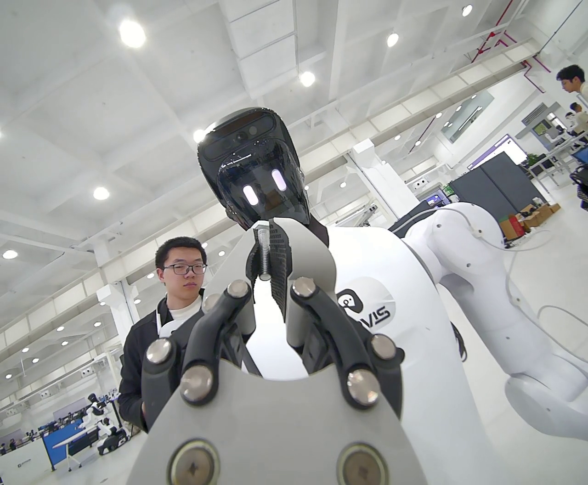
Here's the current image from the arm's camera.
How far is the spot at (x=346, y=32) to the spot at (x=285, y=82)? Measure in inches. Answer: As the crow flies, the spot at (x=346, y=32) to the spot at (x=285, y=82) is 45.8 in.
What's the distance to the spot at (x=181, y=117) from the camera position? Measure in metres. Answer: In this image, the depth of the spot at (x=181, y=117) is roughly 3.487 m.
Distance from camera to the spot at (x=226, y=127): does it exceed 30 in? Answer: No
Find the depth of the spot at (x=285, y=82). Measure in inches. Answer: The spot at (x=285, y=82) is at a depth of 145.8 in.
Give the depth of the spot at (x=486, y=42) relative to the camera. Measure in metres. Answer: The estimated depth of the spot at (x=486, y=42) from the camera is 4.103 m.
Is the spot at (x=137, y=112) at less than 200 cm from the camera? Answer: No
